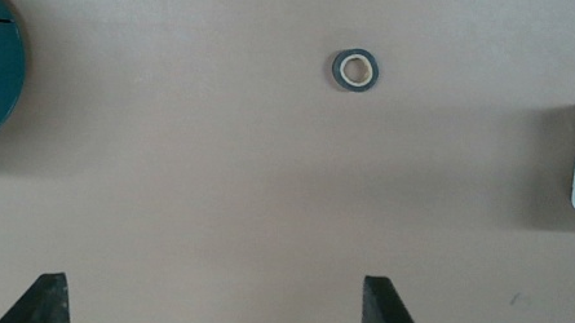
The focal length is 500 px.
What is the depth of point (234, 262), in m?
0.656
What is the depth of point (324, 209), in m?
0.645
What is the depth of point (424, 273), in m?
0.655
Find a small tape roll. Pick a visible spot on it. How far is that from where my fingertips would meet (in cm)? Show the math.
Where the fingertips would meet: pixel (215, 308), depth ≈ 16.4 cm
Small tape roll: pixel (359, 58), depth ≈ 61.0 cm
Forward = object depth - fingertip depth = 61.0 - 16.4 = 44.6 cm
Right of the fingertips ≈ 14.8 cm
Down from the fingertips ≈ -13.6 cm
Total distance = √(forward² + right² + down²) = √(44.6² + 14.8² + (-13.6)²) = 48.9 cm
